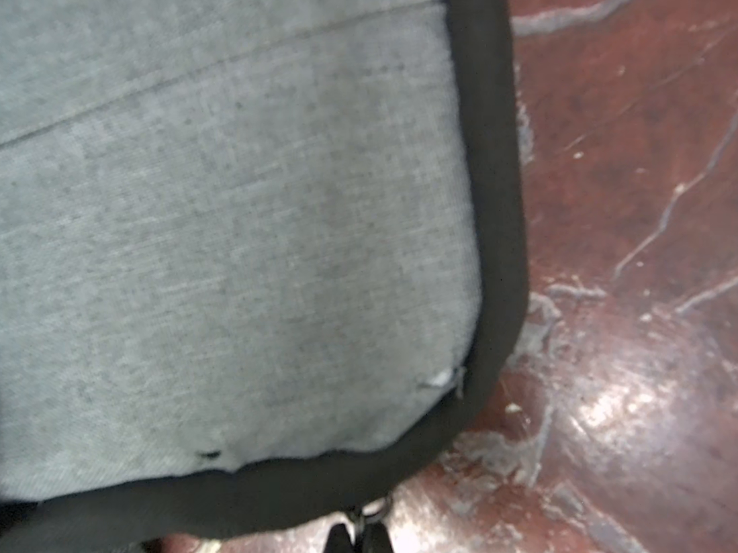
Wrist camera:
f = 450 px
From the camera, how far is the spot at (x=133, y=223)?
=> approximately 85 millimetres
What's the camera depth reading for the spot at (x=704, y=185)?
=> approximately 94 millimetres
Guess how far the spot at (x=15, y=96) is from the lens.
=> approximately 83 millimetres
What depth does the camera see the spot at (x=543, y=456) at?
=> approximately 105 millimetres
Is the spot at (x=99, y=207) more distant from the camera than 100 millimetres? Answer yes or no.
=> no
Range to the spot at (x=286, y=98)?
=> approximately 83 millimetres
